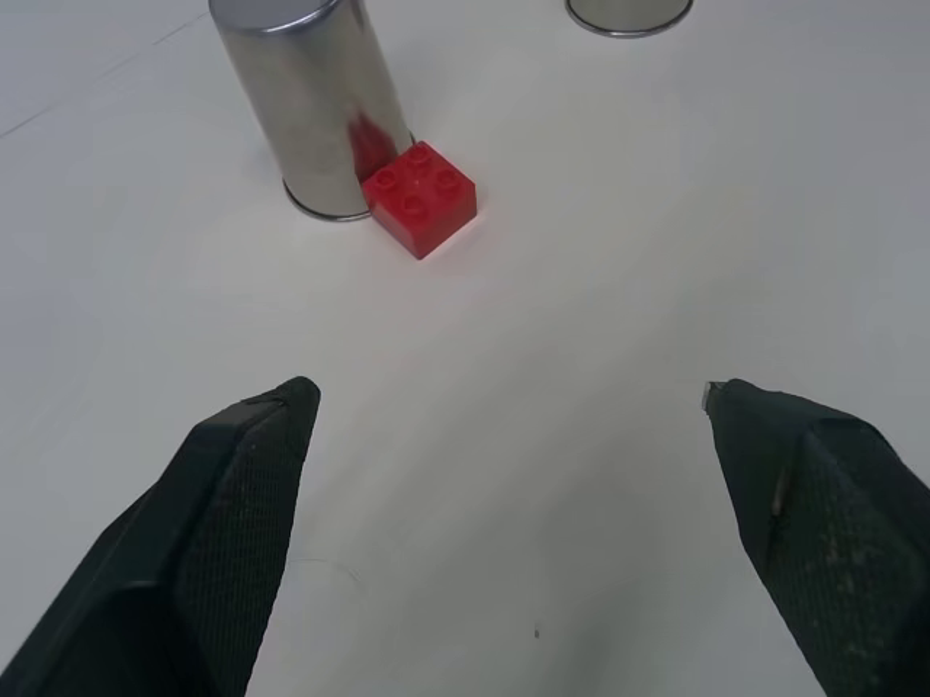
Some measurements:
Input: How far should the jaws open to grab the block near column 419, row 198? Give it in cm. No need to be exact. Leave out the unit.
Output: 4
